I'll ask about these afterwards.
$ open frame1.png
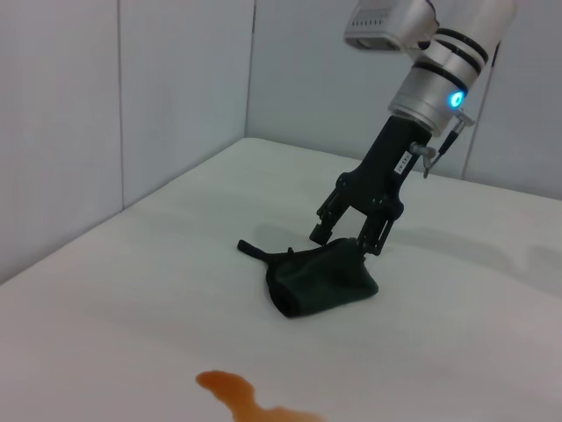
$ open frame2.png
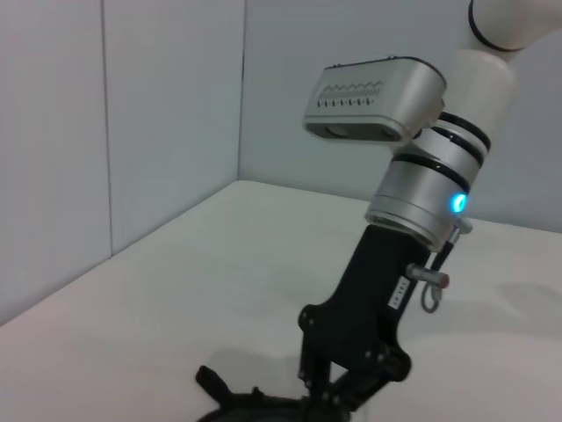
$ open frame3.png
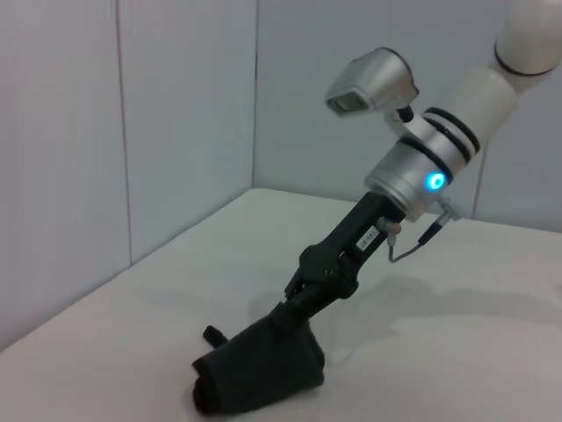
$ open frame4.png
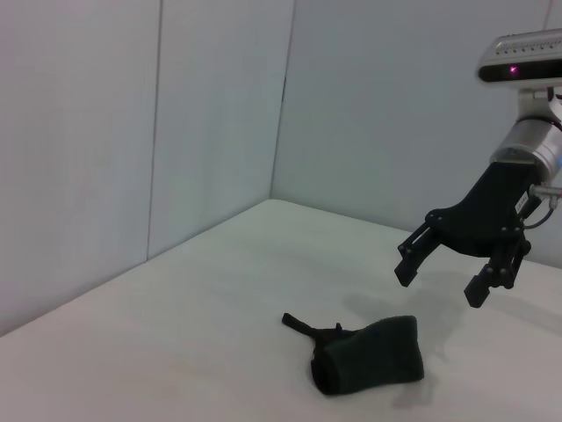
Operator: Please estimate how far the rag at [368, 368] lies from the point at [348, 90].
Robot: The estimated distance from the point at [348, 90] to the rag at [368, 368] is 0.551 metres.
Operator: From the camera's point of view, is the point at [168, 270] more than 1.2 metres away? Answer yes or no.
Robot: No
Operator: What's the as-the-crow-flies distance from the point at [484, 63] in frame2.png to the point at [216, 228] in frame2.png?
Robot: Going straight from the point at [484, 63] in frame2.png to the point at [216, 228] in frame2.png covers 0.478 metres.
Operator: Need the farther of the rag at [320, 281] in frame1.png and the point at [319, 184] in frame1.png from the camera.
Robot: As for the rag at [320, 281] in frame1.png and the point at [319, 184] in frame1.png, the farther away is the point at [319, 184] in frame1.png.
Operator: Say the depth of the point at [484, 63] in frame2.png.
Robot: The point at [484, 63] in frame2.png sits 0.367 metres from the camera.
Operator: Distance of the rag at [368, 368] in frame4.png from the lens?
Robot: The image puts the rag at [368, 368] in frame4.png at a depth of 0.512 metres.
